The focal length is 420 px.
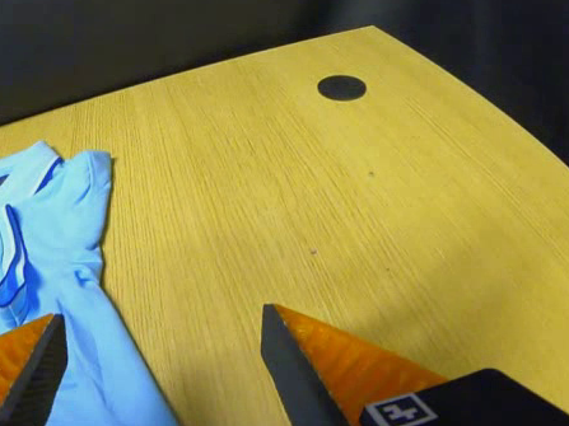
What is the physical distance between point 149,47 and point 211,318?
1.249ft

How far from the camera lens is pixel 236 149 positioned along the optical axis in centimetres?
38.2

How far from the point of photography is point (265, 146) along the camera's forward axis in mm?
383

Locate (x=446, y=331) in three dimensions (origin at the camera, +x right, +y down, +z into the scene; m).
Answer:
(0.116, 0.094, 0.255)

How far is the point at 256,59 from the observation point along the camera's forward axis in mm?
504

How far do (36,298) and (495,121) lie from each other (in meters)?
0.473

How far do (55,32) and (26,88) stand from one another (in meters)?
0.095

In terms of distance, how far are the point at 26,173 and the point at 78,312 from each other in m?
0.200

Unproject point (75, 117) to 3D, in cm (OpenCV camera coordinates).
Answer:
(-25.2, -13.0, 43.5)

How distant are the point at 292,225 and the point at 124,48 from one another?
32.9 cm

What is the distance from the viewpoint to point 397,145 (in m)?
0.377

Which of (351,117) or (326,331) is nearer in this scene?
(326,331)

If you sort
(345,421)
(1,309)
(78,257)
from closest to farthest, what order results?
(345,421), (1,309), (78,257)

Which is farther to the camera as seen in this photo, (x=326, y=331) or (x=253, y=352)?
(x=253, y=352)

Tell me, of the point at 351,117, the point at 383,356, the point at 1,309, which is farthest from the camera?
the point at 351,117

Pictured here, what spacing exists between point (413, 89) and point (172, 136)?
0.282 metres

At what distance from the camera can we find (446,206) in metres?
0.325

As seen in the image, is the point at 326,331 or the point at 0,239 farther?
the point at 0,239

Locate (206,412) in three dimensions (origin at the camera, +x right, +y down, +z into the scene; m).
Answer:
(-0.036, 0.141, 0.221)

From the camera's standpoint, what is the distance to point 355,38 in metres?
0.534

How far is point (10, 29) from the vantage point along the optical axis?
339 millimetres

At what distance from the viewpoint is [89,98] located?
46.2 centimetres

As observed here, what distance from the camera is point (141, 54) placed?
44.7cm
